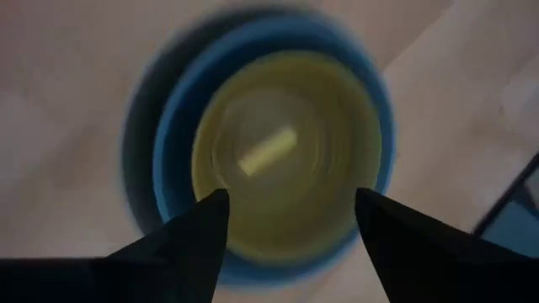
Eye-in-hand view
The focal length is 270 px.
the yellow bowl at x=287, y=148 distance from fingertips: 10 centimeters
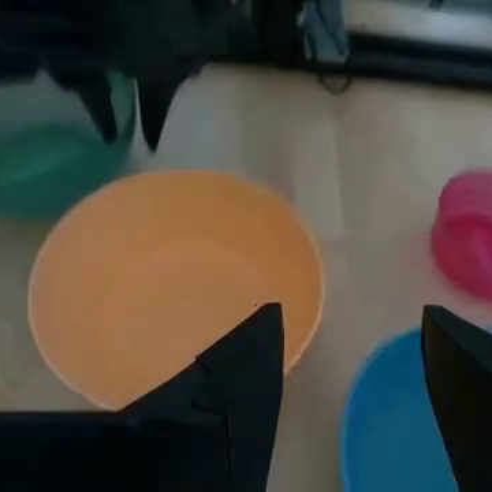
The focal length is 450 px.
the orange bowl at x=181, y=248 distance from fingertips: 26 centimeters
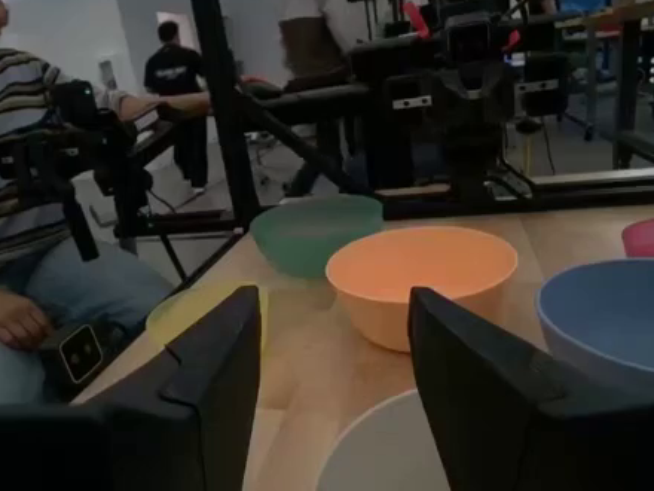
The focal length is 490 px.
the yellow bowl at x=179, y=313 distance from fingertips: 41 centimeters
